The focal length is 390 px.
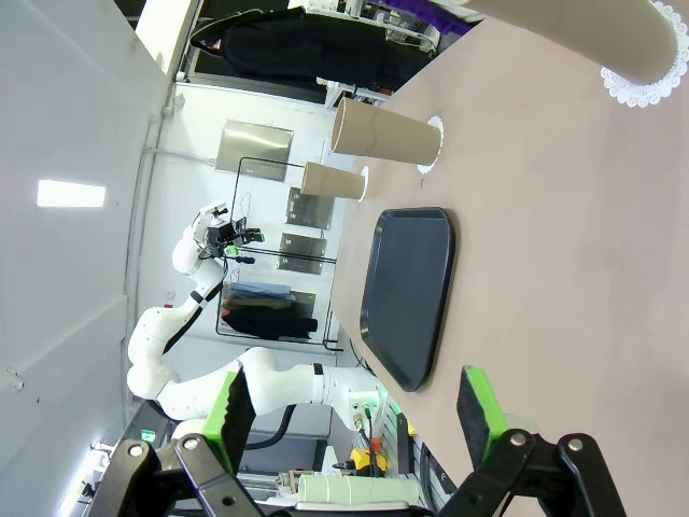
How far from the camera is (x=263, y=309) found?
4.111 meters

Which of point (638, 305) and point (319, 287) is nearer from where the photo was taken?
point (638, 305)

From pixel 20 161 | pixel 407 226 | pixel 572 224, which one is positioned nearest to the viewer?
pixel 572 224

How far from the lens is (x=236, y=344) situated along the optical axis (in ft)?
14.113

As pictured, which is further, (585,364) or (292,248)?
(292,248)

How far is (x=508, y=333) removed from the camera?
0.357 metres

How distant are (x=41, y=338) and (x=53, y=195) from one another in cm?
102.2

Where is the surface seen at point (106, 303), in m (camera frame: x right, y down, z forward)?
(-2.440, 0.348, 3.380)

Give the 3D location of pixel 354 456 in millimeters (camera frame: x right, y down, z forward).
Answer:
(13, 496, 953)

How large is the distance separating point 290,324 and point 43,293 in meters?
2.603

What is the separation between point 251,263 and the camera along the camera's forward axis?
165.12 inches

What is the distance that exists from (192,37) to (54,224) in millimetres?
1613

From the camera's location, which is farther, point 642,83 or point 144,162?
point 144,162

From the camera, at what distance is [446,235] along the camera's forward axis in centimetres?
49.7

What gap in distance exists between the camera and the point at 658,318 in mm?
195

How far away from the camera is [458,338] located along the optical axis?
1.472ft

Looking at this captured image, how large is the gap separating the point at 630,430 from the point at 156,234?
4628 mm

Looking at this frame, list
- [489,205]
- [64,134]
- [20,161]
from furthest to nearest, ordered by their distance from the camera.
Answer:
[64,134] → [20,161] → [489,205]

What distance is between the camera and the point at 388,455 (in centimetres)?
94.9

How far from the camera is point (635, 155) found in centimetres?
22.2

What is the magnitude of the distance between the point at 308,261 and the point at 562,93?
13.558 feet

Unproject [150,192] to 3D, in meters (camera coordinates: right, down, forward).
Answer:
(-2.308, -0.879, 4.061)

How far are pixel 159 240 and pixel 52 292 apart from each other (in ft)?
6.261
